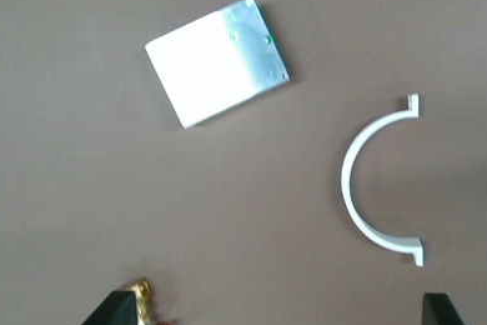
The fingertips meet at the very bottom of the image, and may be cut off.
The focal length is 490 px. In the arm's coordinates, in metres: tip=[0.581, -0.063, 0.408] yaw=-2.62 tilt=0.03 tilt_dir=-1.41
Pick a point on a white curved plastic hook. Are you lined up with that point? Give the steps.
White curved plastic hook: pixel (398, 244)
Going straight down, the gripper lands at: (298, 168)
Error right in the image ≈ 0.116 m
Error up in the image ≈ -0.090 m
Image right, in the arm's axes = (cos(yaw), sin(yaw)) = (cos(-2.62), sin(-2.62)) = (-0.867, -0.498)
Image up, in the arm's axes = (-sin(yaw), cos(yaw)) = (0.498, -0.867)
Move = error right × image right + error up × image up = 0.116 × (-0.867, -0.498) + (-0.090) × (0.498, -0.867) = (-0.145, 0.020) m
New position = tip + move = (0.581, -0.063) + (-0.145, 0.020) = (0.436, -0.043) m
Distance to move = √((-0.145)² + 0.020²) = 0.146 m
Lined up (within 0.02 m)? 0.146 ≥ 0.02, so no
